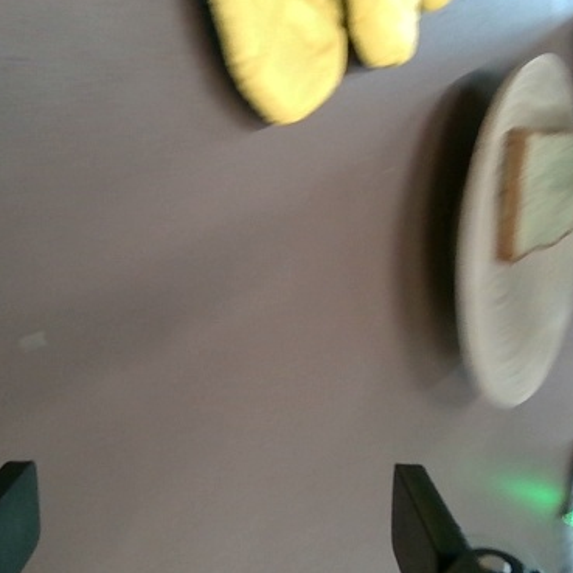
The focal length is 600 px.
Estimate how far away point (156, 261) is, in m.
0.264
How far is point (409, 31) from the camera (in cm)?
35.0
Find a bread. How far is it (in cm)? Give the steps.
Location: (547, 163)
Edge pixels: (540, 248), (551, 130)
Apparent size = sqrt((551 - 540)**2 + (248 - 130)**2) = 119 px
Real size ~ 10.8 cm
Distance = focal length * real size / apparent size = 600 * 10.8 / 119 = 54.5 cm
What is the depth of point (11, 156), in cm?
21.0
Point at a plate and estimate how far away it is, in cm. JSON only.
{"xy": [513, 305], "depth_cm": 56.9}
